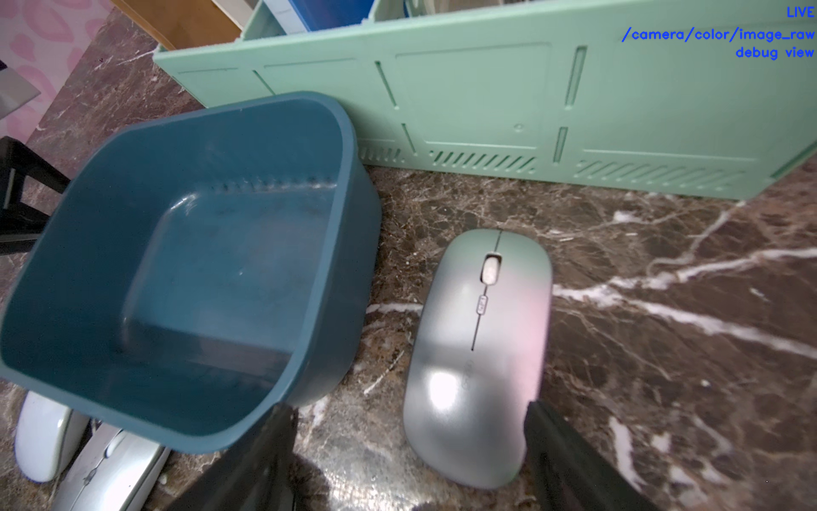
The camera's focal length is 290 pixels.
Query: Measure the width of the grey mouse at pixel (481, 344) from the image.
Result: 56 mm
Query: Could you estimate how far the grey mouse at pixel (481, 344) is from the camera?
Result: 126 mm
